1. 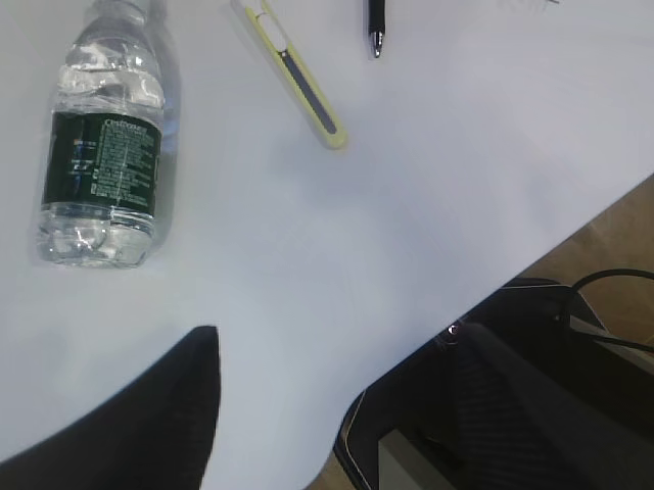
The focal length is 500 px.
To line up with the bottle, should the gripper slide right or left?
Left.
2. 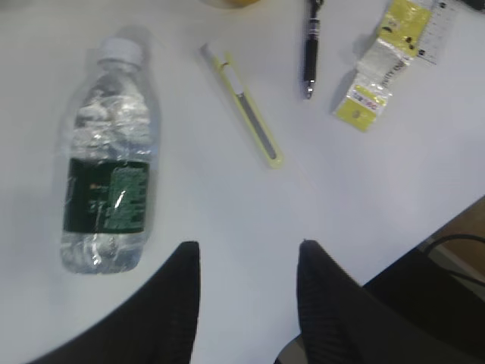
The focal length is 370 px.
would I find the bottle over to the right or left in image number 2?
Left.
